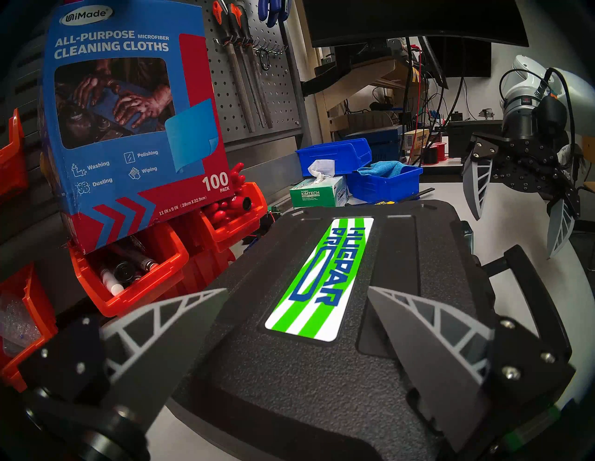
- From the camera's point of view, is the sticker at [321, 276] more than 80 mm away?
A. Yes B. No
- A
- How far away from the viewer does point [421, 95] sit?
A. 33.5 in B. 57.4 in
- B
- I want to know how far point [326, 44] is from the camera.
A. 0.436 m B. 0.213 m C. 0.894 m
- A
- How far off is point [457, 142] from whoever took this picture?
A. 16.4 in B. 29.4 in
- B
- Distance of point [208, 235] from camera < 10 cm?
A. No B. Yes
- A
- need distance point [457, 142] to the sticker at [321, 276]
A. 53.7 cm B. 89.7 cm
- B
